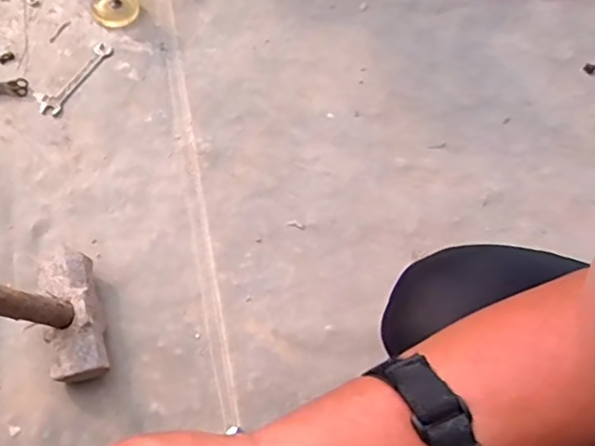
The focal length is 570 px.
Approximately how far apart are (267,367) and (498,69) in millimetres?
579

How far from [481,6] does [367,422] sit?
2.895 feet

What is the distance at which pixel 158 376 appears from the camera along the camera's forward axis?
65.8cm

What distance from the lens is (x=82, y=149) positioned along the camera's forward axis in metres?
0.80

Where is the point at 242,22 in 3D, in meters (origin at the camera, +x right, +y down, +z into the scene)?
(-0.094, -0.329, 0.943)

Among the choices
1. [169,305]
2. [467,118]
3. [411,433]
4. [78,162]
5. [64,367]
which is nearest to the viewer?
[411,433]

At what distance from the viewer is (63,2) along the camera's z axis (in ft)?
2.98

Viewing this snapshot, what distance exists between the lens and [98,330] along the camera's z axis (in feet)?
2.09

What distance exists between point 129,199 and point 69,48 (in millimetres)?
297

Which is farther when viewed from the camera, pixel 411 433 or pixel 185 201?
pixel 185 201

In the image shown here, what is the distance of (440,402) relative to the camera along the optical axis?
0.944 feet

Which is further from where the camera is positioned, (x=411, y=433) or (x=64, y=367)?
(x=64, y=367)

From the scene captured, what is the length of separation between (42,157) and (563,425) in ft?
2.36

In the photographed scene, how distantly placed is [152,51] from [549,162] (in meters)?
0.62

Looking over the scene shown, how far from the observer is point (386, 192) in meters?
0.83

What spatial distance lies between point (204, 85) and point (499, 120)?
0.44 m

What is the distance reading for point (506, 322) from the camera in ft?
1.05

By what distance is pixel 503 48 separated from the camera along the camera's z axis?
0.96 meters

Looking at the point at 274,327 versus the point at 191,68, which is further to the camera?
the point at 191,68

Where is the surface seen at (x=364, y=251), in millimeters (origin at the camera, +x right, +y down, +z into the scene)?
(84, 39, 784)

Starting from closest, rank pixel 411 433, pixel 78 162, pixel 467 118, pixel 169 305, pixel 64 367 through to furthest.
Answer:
pixel 411 433
pixel 64 367
pixel 169 305
pixel 78 162
pixel 467 118

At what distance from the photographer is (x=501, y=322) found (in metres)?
0.32

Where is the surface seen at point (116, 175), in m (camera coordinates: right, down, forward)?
(-0.260, -0.069, 0.787)
